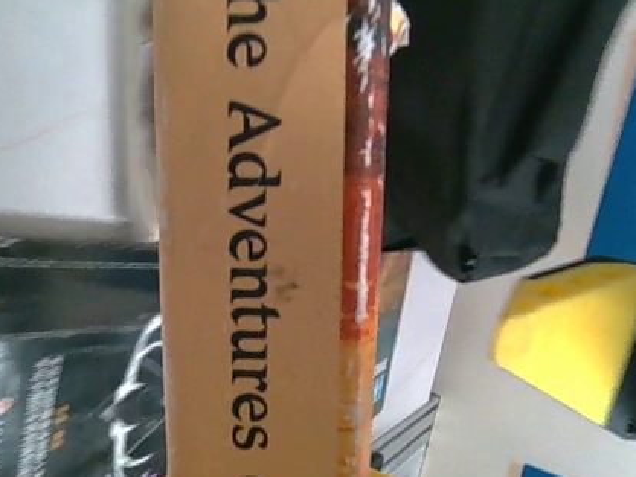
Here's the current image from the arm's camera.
### Could you estimate how far the spot at pixel 95,409 is from the camera? No need to be exact. Spell it out.
nine inches

### Depth reading at the spot at pixel 435,130? No need to be exact. Spell it out.
fourteen inches

### The spot at pixel 528,258 is how far from the camera? No need to be exact. Spell it out.
twenty-one inches

### The spot at pixel 61,287 closer than 4 inches to the lens? Yes or no?
no

### Say which is nearer to the lens: the spot at pixel 99,304 or the spot at pixel 566,89.
the spot at pixel 99,304

